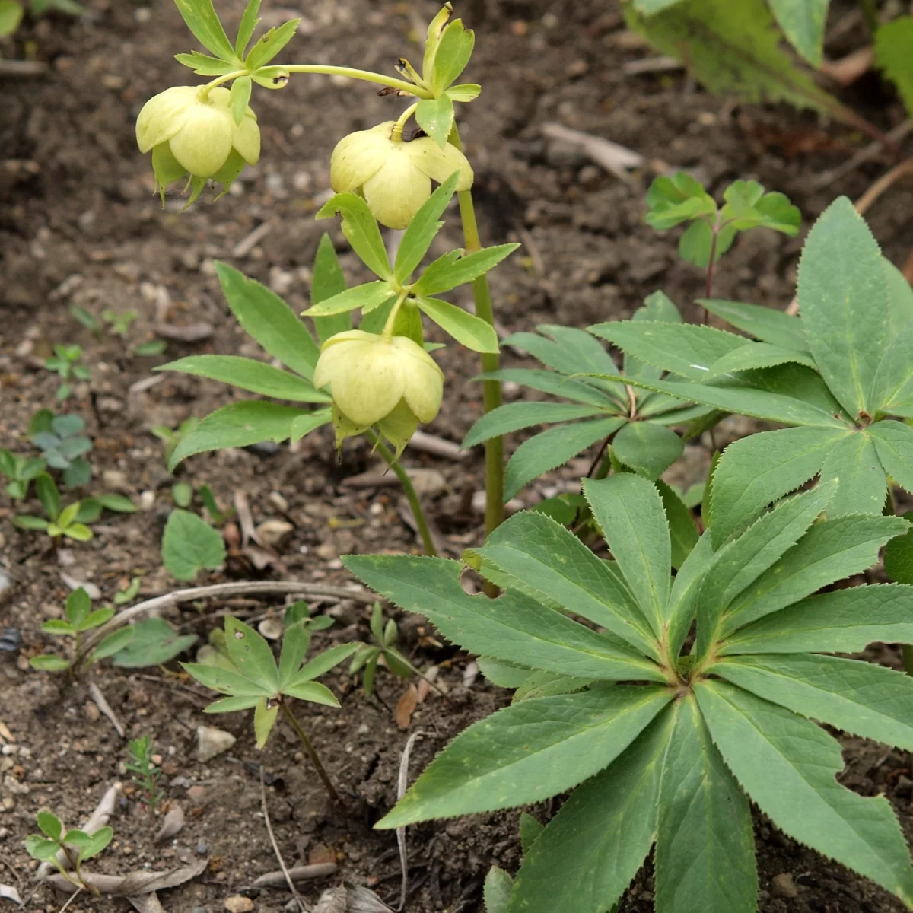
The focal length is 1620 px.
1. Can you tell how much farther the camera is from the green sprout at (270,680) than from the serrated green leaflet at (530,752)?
Roughly 8.4 cm.
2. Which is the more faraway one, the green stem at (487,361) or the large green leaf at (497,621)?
The green stem.
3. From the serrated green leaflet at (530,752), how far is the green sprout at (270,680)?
Roughly 11.7 cm.
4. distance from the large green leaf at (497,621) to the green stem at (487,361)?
Roughly 11.3 cm.
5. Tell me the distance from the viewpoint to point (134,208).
Roughly 76.8 cm.
